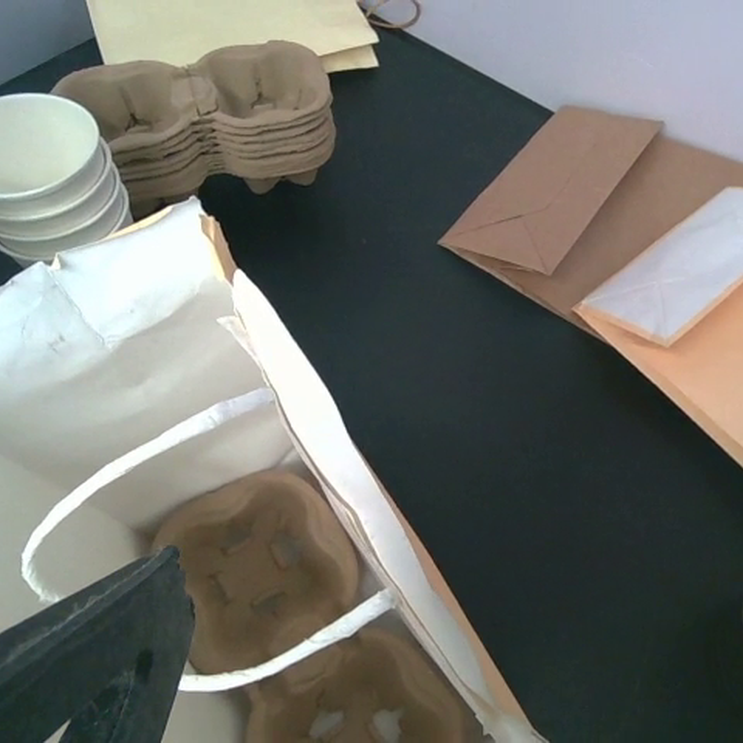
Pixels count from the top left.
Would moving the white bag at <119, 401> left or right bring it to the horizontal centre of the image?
right

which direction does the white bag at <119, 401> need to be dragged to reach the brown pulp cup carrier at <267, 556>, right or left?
right

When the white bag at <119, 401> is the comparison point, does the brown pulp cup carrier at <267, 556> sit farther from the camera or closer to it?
farther

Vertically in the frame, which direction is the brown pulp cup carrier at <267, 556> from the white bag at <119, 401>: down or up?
down

